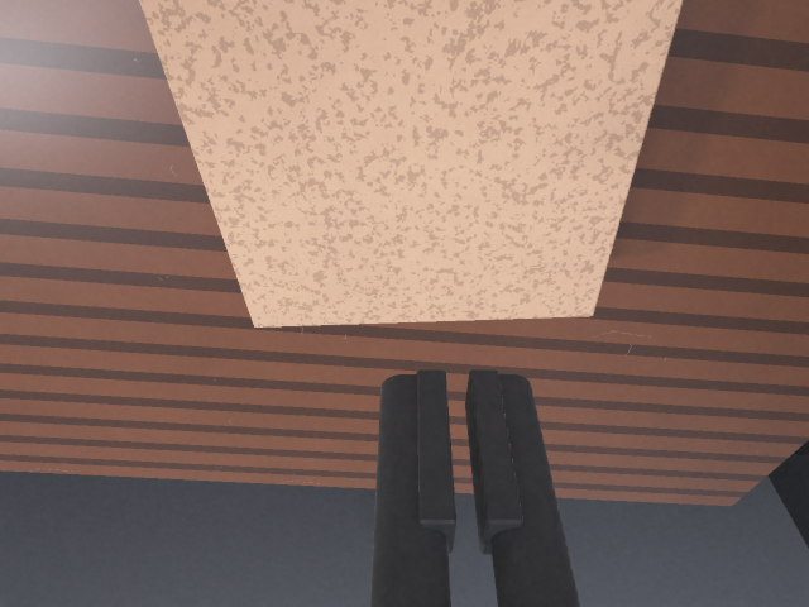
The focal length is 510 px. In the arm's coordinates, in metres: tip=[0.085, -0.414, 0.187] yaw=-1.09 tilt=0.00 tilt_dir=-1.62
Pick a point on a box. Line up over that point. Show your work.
Box: at (415, 148)
Going straight down, the gripper lands at: (435, 163)
Offset right in the picture ≈ -0.008 m
Offset up in the picture ≈ 0.005 m
Picture right, in the arm's axes = (cos(yaw), sin(yaw)) = (cos(-1.09), sin(-1.09)) = (0.462, -0.887)
Picture up, in the arm's axes = (-sin(yaw), cos(yaw)) = (0.887, 0.462)
Move = offset right × picture right + offset up × picture up = -0.008 × (0.462, -0.887) + 0.005 × (0.887, 0.462) = (0.001, 0.009) m
Target = tip + move = (0.085, -0.414) + (0.001, 0.009) = (0.086, -0.405) m
Length of the move = √(0.001² + 0.009²) = 0.009 m
Already lined up (within 0.02 m)? 0.009 < 0.02, so yes
